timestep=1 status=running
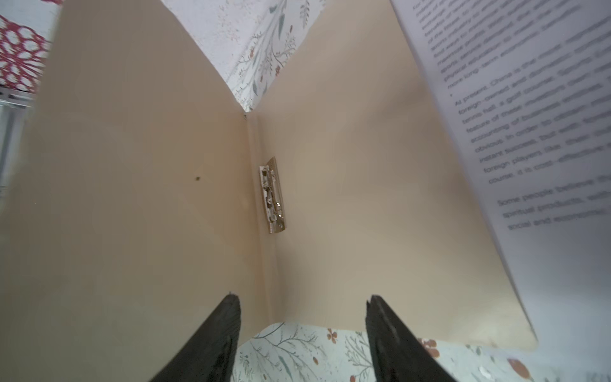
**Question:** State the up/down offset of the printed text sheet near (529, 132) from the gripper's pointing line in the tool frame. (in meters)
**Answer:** 0.060 m up

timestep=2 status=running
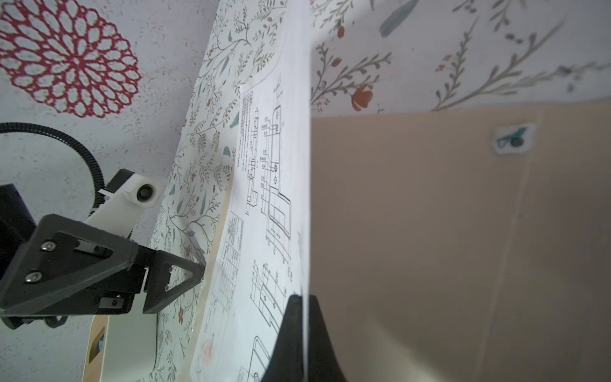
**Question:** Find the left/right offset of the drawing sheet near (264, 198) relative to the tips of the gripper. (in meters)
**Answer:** 0.032 m left

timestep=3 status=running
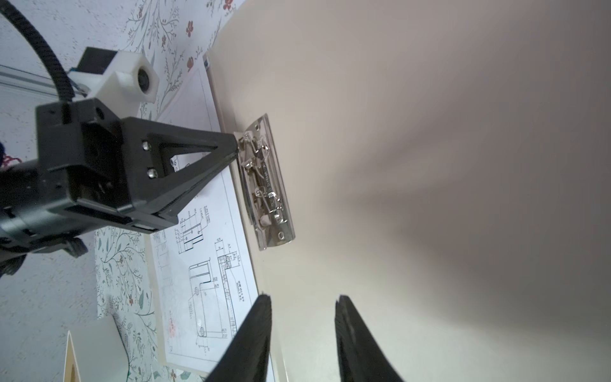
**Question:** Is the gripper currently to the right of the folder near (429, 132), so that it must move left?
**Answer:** no

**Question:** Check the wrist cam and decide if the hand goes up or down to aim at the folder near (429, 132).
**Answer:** up

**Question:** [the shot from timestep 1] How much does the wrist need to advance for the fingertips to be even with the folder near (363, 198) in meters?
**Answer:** 0.104 m

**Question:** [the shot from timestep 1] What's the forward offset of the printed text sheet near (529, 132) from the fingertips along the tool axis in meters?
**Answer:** 0.052 m

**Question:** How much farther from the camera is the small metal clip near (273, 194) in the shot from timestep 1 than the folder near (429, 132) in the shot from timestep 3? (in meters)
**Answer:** 0.187 m

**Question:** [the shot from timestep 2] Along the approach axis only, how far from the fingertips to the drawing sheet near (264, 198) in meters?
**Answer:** 0.106 m

